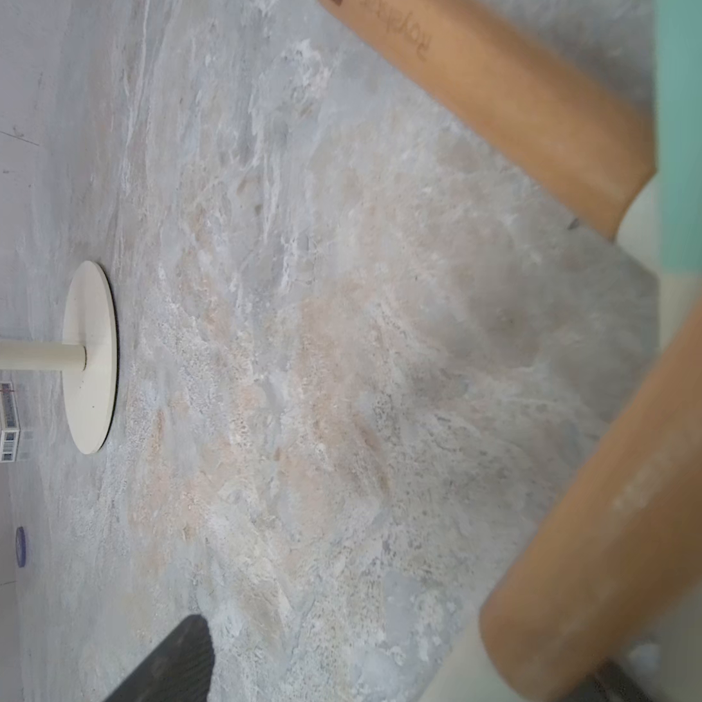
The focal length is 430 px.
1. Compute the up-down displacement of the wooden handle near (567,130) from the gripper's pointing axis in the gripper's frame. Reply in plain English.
The gripper-frame vertical offset from the gripper line to the wooden handle near (567,130) comes out to 91 mm up.
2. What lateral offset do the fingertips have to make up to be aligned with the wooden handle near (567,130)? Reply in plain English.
Centering the tool tip on the wooden handle near (567,130) calls for a sideways translation of 36 mm right.
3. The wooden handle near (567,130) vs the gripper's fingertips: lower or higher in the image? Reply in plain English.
The wooden handle near (567,130) is higher in the image.
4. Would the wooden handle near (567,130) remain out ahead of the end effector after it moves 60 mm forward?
no
